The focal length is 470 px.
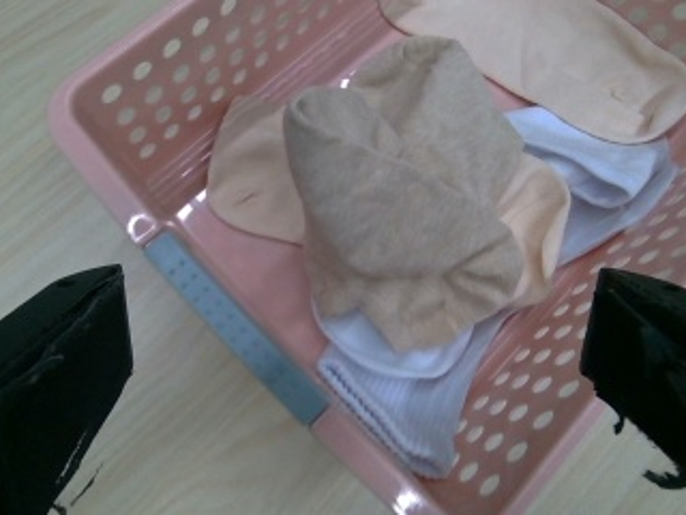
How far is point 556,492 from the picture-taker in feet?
0.775

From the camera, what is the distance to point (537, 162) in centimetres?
23.4

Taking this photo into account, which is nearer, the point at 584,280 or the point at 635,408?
the point at 635,408

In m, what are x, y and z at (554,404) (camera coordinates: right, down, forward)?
(0.076, 0.053, 0.173)

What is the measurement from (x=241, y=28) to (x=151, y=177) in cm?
8.5

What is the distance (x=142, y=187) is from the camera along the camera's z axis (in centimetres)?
22.7

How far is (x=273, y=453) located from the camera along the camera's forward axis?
22.1 cm

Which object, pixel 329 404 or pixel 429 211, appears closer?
pixel 329 404

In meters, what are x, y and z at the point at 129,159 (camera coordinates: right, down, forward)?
(-0.100, -0.046, 0.211)

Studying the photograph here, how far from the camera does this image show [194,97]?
216mm

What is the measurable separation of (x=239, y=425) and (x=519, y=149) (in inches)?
7.40

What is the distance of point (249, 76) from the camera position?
0.786 feet

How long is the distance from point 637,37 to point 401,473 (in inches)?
11.08

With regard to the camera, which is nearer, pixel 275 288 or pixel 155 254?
pixel 155 254

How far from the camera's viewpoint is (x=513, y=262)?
0.665 feet

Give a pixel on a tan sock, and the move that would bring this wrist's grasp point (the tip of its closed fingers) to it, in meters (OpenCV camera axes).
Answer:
(406, 204), offset (0.023, -0.029, 0.079)

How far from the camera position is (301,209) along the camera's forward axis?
240 mm

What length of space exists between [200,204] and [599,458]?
0.241 metres
